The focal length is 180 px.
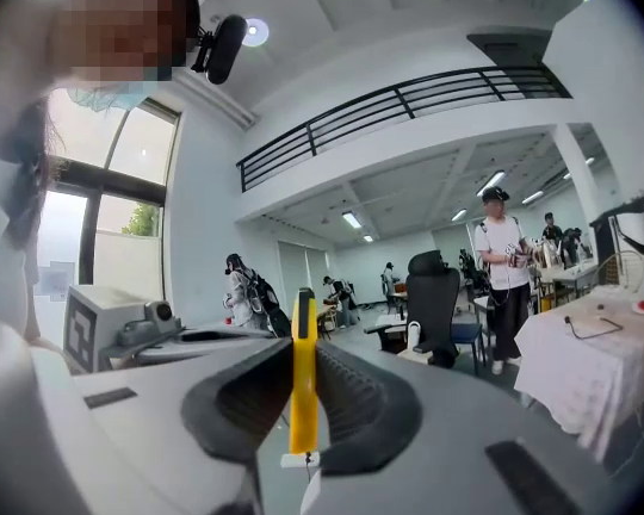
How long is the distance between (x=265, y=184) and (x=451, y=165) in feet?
10.589

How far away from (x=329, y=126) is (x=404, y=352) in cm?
319.7

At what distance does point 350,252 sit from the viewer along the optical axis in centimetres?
629.5

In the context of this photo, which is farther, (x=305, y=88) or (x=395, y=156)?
(x=305, y=88)

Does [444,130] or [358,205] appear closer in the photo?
[444,130]

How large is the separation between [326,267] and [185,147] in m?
5.179

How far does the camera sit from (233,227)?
302.2cm

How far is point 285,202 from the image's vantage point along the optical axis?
2754mm

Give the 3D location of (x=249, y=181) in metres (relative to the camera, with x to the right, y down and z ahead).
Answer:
(-1.391, -1.474, 3.175)

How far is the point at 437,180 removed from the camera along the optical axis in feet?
10.124

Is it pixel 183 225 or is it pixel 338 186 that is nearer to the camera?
pixel 183 225

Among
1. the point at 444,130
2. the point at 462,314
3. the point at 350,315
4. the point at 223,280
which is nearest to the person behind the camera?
the point at 444,130

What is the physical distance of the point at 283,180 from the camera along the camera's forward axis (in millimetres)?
2621

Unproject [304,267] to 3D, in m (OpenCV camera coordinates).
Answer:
(-0.508, 0.300, 5.257)

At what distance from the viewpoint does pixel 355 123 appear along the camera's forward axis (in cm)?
241.1

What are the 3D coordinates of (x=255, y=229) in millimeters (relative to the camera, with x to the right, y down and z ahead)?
(-1369, -581, 3554)

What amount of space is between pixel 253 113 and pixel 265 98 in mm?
437

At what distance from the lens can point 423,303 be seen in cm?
126.8

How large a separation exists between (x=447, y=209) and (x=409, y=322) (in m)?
4.917

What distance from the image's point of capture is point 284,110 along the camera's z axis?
2.975 m

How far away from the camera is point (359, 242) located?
6.151 meters

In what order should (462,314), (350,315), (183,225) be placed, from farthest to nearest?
(350,315) → (462,314) → (183,225)

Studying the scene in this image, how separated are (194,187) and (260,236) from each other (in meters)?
1.616
